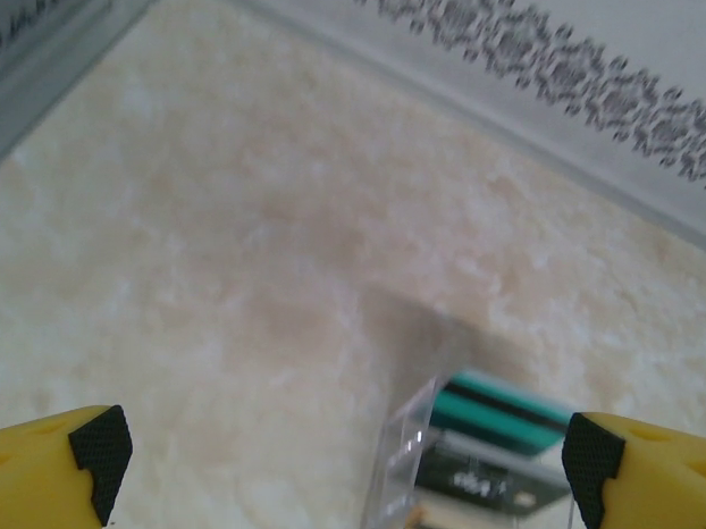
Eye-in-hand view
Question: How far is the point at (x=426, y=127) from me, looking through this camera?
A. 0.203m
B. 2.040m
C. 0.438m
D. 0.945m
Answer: C.

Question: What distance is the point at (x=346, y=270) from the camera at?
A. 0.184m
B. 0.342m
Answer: B.

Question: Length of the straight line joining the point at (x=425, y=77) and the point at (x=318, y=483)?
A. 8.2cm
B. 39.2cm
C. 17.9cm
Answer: B.

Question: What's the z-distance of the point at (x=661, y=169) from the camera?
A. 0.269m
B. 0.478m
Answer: B.

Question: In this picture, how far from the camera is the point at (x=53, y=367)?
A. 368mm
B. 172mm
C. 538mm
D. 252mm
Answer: D.

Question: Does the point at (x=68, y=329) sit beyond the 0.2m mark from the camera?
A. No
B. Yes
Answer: B.

